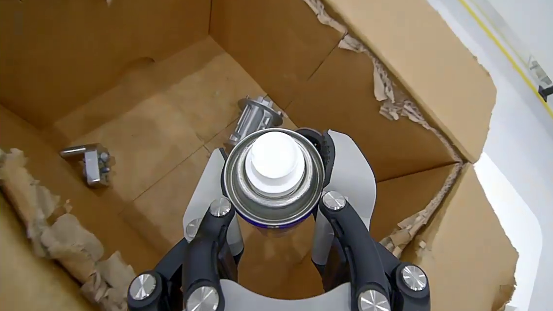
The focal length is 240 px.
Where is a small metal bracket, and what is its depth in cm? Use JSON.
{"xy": [91, 163], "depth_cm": 21.6}
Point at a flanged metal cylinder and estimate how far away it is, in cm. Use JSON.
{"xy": [254, 119], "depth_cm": 25.8}
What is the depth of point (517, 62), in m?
2.134
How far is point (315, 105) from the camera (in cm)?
27.7
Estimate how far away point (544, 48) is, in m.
1.959
